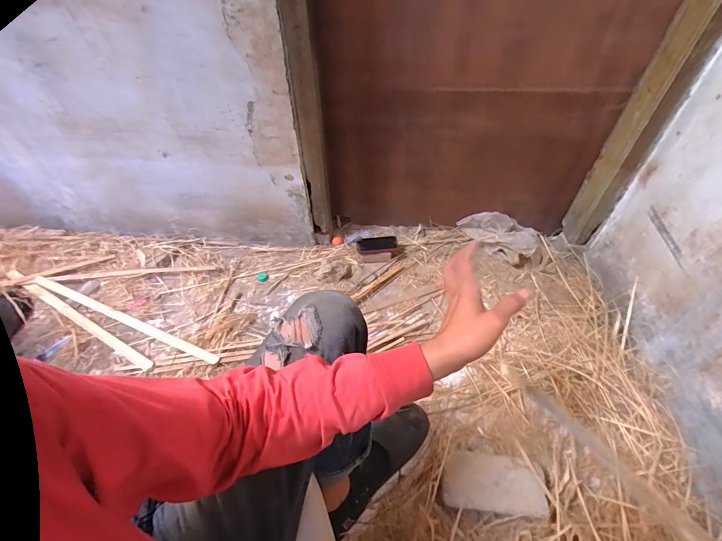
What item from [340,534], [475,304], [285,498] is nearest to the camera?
[475,304]

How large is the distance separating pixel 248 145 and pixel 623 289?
3.609 feet

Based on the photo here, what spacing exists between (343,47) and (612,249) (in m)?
0.96

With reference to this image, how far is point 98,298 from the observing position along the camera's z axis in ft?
3.85

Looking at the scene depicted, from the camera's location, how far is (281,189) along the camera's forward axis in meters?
1.11

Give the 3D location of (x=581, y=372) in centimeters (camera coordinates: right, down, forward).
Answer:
(55.3, 25.6, 91.3)

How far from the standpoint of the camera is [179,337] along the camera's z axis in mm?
1062

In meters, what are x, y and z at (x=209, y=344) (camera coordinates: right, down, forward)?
(-0.429, 0.209, 1.031)

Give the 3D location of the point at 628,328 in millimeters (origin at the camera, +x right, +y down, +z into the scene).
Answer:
(698, 152, 948)

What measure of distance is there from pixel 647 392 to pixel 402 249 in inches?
29.11

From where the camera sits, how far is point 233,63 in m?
0.84

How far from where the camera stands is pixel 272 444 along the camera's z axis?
0.40 m

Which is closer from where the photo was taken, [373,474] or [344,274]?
[373,474]

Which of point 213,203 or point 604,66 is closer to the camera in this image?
point 604,66

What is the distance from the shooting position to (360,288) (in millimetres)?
1146

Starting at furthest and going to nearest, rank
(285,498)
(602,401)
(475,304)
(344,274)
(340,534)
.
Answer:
1. (344,274)
2. (602,401)
3. (340,534)
4. (285,498)
5. (475,304)

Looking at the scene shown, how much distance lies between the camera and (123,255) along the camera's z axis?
1281mm

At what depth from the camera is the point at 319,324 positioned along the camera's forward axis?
490mm

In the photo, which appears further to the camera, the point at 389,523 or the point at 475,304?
the point at 389,523

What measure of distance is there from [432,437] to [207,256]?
0.93 m

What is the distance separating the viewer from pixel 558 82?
0.98 m

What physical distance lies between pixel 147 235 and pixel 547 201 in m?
1.42

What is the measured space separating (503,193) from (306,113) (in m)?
0.71
